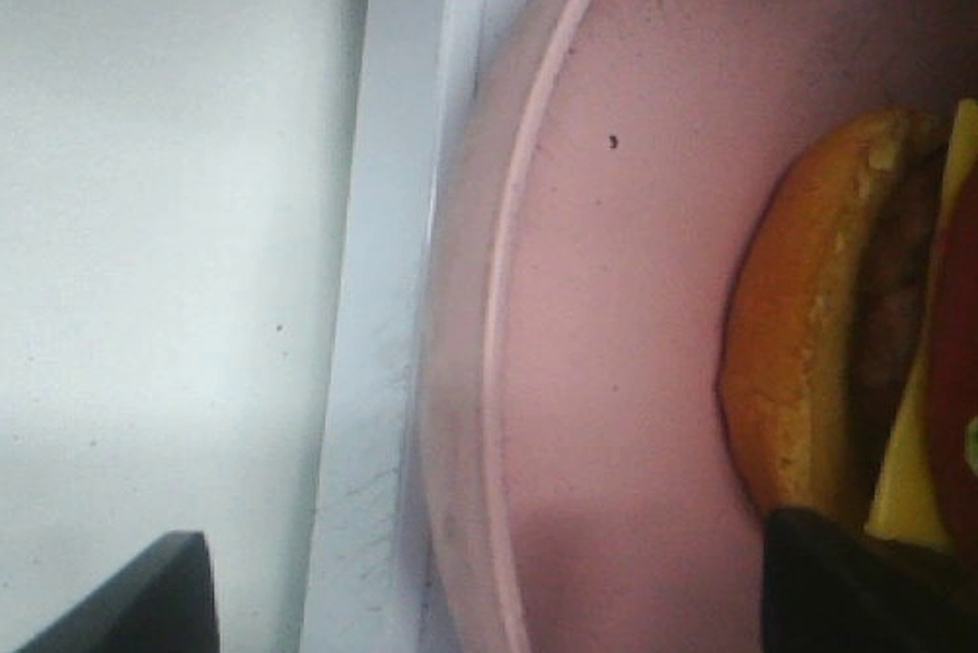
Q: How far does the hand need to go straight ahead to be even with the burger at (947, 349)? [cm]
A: 7.4 centimeters
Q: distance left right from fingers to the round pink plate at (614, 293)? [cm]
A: 2.9 centimeters to the right
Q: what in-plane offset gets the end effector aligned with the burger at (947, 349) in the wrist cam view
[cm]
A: 9.3 centimeters to the right / 0.0 centimeters up
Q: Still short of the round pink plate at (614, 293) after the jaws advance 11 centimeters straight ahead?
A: no
